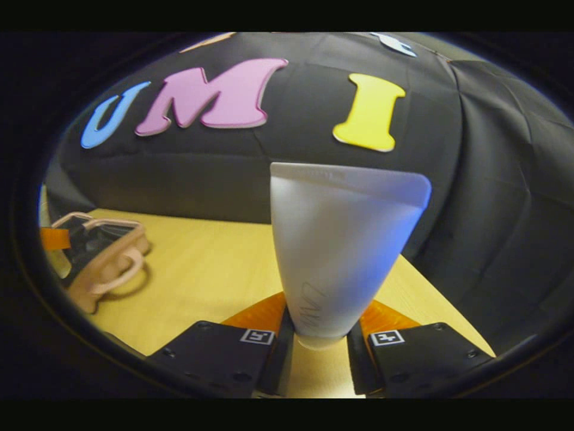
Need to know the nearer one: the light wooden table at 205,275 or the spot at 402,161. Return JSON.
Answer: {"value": "light wooden table at 205,275"}
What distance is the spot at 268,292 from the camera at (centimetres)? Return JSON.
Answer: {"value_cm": 23.3}
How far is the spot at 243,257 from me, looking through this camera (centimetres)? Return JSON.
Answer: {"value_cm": 32.2}
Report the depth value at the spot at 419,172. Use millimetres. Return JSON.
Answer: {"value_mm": 416}
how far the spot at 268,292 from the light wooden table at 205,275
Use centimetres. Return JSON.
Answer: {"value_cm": 10.7}
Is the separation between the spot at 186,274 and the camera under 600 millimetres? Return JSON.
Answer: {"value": true}
